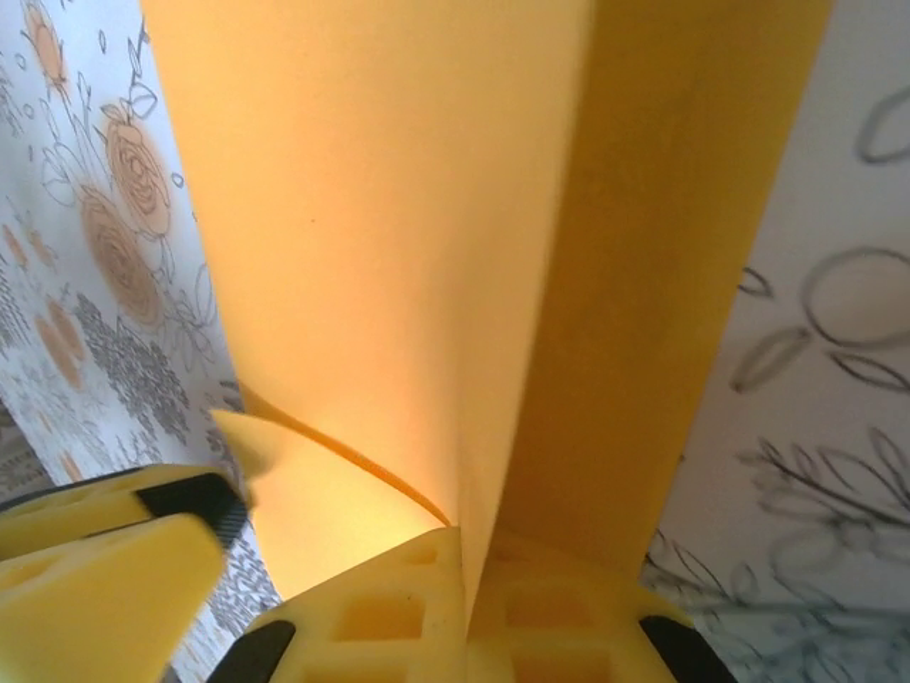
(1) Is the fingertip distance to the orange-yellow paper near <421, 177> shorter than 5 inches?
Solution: yes
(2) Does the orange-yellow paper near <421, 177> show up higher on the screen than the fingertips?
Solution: yes
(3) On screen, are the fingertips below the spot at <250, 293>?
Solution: yes
